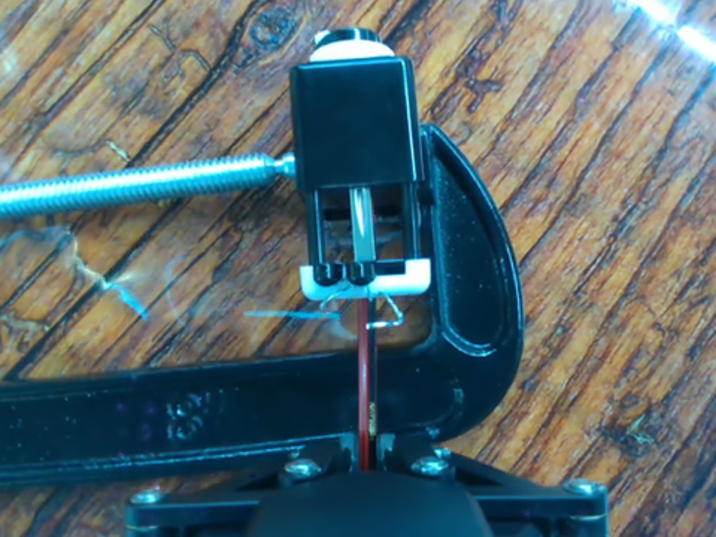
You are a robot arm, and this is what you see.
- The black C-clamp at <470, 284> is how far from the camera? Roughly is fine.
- Roughly 29 centimeters.
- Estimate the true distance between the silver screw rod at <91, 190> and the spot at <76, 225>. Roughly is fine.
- Around 2 centimeters.
